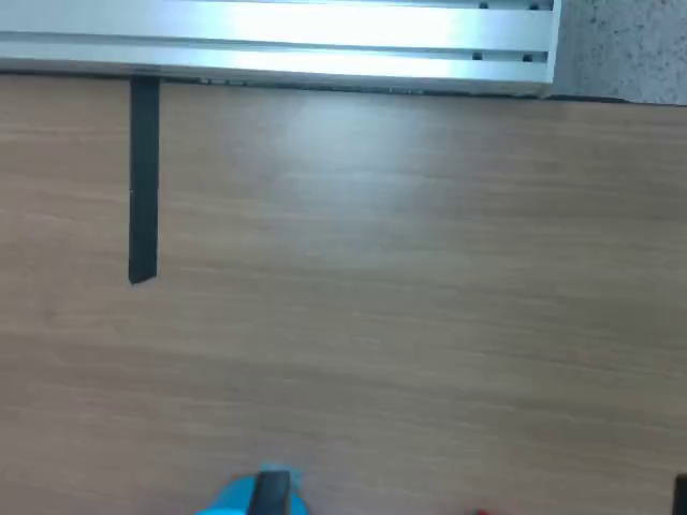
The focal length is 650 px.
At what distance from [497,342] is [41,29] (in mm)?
386

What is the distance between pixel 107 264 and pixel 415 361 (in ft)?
0.838

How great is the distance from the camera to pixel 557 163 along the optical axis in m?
0.459

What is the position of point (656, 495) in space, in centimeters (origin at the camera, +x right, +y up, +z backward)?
(22.4, -16.9, -47.4)

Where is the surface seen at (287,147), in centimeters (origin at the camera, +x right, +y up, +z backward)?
(-4.1, 8.4, -49.0)

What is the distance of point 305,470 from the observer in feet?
1.701

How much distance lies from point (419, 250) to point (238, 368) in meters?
0.170

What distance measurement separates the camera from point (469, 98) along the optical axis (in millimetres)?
464

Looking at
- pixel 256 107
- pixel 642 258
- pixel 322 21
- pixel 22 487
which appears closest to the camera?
pixel 322 21

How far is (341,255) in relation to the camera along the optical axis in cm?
49.3

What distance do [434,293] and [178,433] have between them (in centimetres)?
23.7

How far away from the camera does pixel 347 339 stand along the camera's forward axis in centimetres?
50.0

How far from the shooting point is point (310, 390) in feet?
1.673

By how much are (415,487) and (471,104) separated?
0.947 feet

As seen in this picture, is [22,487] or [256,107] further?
[22,487]

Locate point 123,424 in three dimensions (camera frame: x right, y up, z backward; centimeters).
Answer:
(-17.9, -13.5, -54.1)

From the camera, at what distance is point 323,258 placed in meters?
0.496

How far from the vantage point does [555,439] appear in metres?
0.481

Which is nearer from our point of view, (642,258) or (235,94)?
(642,258)

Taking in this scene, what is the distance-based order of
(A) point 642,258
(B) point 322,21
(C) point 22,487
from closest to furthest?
(B) point 322,21 < (A) point 642,258 < (C) point 22,487

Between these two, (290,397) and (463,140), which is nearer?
(463,140)

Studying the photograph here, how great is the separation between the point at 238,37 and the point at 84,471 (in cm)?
37.5

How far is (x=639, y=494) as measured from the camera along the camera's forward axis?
18.73 inches
